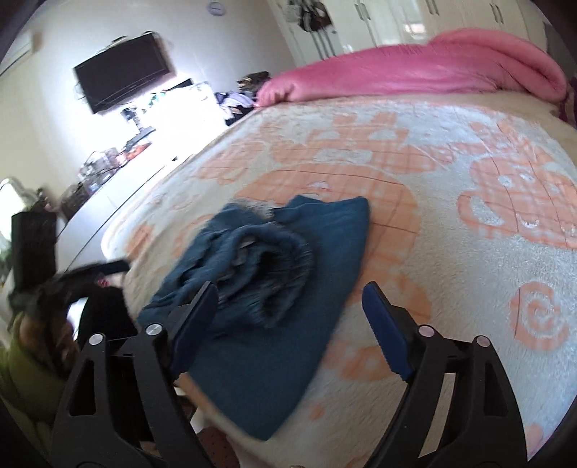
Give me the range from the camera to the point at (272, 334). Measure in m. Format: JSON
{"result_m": 0.163}

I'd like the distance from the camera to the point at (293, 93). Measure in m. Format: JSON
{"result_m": 0.833}

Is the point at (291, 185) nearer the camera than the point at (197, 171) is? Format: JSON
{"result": true}

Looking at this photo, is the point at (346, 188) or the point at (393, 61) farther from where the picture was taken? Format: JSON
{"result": "point at (393, 61)"}

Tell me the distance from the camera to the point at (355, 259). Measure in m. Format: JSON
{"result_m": 0.184}

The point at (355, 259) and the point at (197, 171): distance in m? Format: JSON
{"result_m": 0.525}

